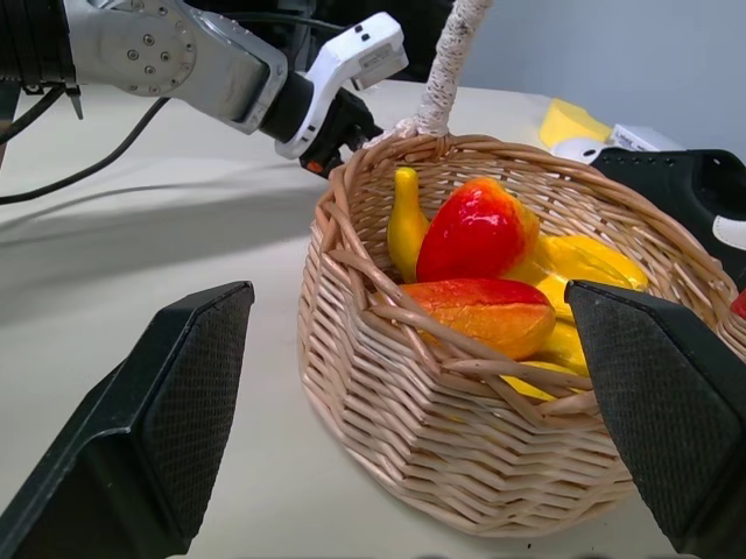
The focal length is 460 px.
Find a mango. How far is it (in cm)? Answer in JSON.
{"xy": [484, 311], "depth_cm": 21.1}
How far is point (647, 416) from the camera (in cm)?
7.4
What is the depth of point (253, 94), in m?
0.303
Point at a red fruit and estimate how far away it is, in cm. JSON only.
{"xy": [472, 230], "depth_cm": 24.5}
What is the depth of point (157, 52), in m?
0.255
